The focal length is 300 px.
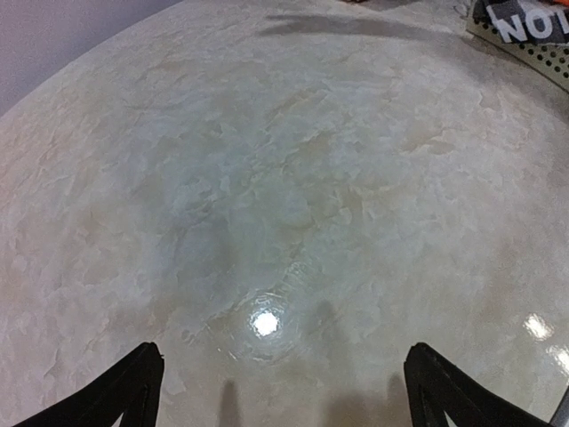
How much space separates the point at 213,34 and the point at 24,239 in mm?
331

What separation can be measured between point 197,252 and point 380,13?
15.88 inches

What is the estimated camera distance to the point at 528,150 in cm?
22.0

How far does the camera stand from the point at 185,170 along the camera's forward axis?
0.232 metres

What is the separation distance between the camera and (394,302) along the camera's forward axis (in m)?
0.169

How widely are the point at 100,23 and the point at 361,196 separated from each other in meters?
0.510

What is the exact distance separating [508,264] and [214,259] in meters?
0.205

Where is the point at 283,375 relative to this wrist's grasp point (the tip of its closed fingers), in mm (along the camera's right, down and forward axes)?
(0, 41, 60)

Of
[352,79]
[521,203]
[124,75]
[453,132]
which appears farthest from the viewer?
[124,75]

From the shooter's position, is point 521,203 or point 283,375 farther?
point 521,203

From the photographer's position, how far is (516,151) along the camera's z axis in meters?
0.220

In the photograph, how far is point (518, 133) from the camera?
0.758 feet

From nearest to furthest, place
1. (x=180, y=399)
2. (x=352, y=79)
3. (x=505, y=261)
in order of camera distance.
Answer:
(x=180, y=399) → (x=505, y=261) → (x=352, y=79)

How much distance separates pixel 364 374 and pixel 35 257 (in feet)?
0.894

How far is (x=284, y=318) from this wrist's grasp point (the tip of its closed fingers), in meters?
0.078

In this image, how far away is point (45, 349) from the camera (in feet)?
0.530

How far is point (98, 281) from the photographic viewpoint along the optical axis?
0.619 feet

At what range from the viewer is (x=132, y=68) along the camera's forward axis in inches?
12.89

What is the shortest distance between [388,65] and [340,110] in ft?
0.324

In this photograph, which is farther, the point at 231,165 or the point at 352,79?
the point at 352,79

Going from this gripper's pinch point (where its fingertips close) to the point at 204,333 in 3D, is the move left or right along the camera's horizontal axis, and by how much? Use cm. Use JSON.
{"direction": "left", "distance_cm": 4.8}

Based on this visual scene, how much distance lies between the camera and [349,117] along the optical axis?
248 mm

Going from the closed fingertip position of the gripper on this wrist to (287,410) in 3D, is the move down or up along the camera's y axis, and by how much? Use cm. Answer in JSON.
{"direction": "down", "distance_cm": 5.9}

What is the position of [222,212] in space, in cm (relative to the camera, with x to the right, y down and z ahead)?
(-4.2, 0.2, 21.0)

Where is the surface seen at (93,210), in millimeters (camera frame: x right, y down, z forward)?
(-158, 1, 220)

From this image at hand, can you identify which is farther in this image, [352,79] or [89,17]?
[89,17]

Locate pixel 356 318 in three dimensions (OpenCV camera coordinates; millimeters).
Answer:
(43, 64, 167)
